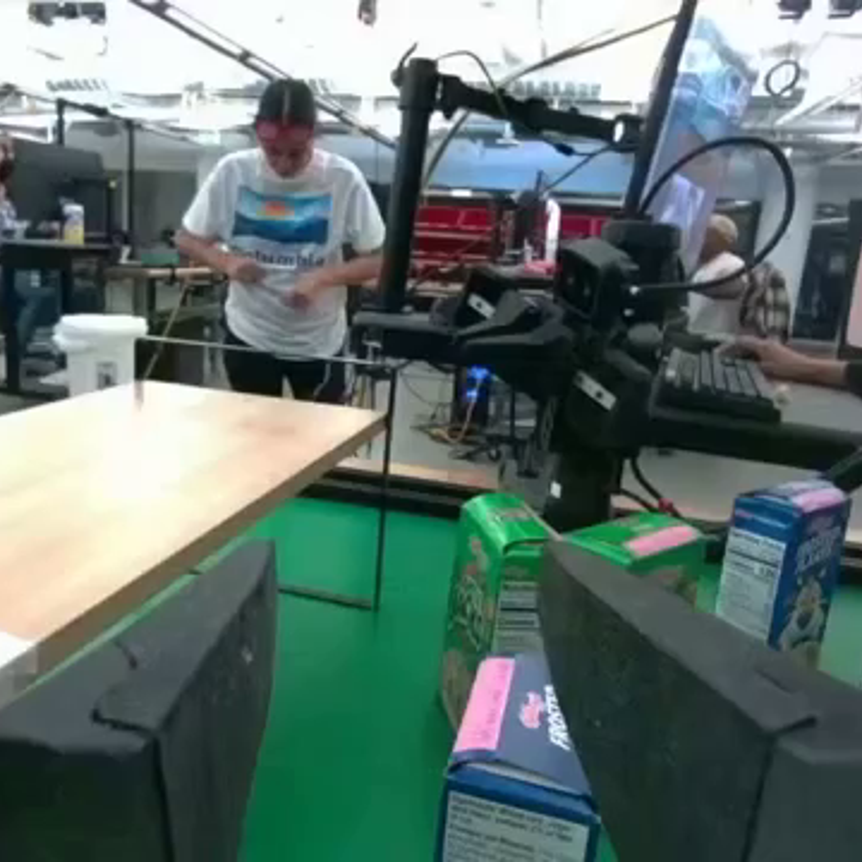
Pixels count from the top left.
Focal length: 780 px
Figure out the distance from the fingertips to the green box seen at (506, 535). Use a full sentence.
The Euclidean distance from the gripper fingertips to the green box seen at (506, 535) is 11.1 inches.
Are my finger tips less than 5 inches off from the blue box seen at (516, 812)? (yes/no)
No
